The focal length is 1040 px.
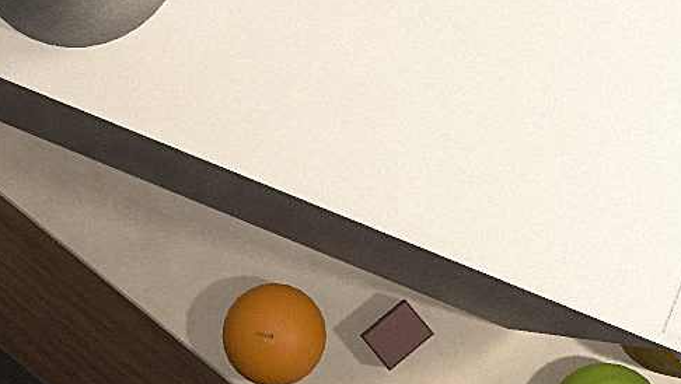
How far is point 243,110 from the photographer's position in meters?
0.32

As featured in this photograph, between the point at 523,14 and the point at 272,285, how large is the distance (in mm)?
314

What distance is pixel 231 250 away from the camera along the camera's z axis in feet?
2.09

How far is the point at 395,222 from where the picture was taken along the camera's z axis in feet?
1.02

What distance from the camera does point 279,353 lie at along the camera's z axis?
1.894ft

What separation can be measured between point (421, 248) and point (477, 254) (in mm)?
17

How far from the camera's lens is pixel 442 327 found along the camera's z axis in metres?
0.63

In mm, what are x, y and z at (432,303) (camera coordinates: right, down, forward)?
(56, 68, 634)

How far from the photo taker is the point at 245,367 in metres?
0.58

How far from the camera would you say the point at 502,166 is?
1.029 ft

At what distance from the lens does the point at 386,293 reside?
2.083 ft

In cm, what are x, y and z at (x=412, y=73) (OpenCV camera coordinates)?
(2.2, -3.6, 31.7)
